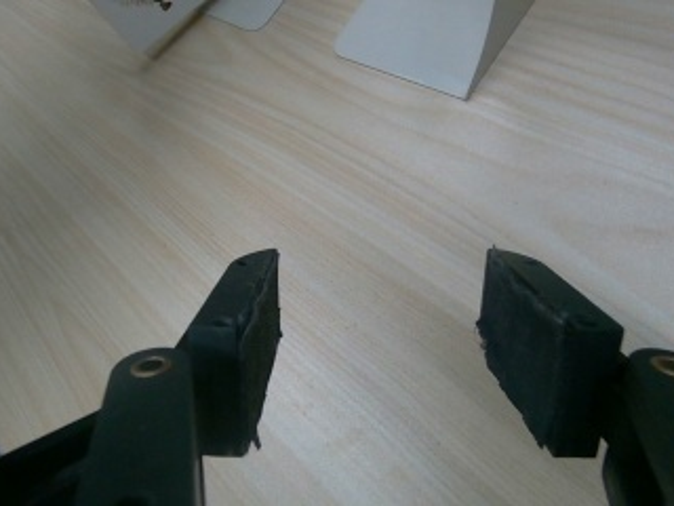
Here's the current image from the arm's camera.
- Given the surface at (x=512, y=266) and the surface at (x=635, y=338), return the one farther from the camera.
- The surface at (x=635, y=338).
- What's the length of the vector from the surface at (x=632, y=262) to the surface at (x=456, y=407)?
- 8.2 centimetres.
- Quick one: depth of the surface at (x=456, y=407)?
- 16.7 centimetres.
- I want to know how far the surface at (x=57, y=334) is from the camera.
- 24.7 centimetres.
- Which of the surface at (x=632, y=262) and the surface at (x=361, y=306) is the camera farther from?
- The surface at (x=361, y=306).
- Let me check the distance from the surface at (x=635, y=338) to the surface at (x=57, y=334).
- 26.9 centimetres.
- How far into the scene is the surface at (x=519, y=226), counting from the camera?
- 18.0 centimetres.
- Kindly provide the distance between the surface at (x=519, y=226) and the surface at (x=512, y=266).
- 9.7 centimetres.
